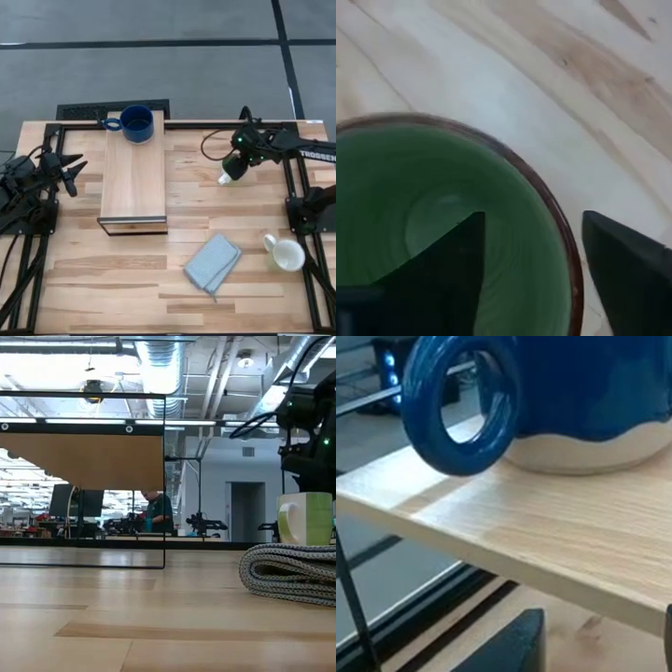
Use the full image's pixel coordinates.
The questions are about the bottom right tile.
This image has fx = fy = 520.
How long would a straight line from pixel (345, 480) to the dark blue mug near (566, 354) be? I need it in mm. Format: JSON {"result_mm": 135}
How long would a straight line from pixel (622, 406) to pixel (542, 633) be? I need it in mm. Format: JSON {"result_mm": 177}
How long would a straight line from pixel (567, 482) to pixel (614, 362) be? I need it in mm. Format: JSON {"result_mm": 61}
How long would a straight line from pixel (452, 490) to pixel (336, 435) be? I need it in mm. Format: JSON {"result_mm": 3233}
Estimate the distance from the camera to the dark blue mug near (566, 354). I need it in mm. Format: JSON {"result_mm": 233}
